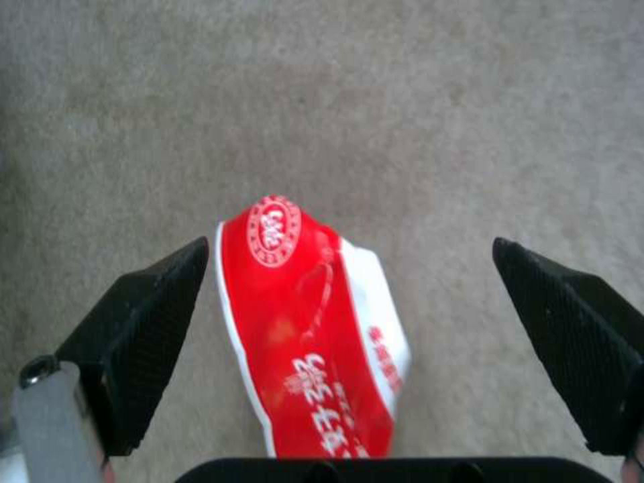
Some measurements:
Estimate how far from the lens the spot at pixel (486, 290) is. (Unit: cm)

Around 26.5cm

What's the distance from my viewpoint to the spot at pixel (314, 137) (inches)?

Around 10.1in

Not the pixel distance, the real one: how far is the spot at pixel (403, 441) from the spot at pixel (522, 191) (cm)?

Around 20.1cm

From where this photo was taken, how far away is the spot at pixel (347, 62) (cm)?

Around 27.8cm

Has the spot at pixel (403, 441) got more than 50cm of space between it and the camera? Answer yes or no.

No

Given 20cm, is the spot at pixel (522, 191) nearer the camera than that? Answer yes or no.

No

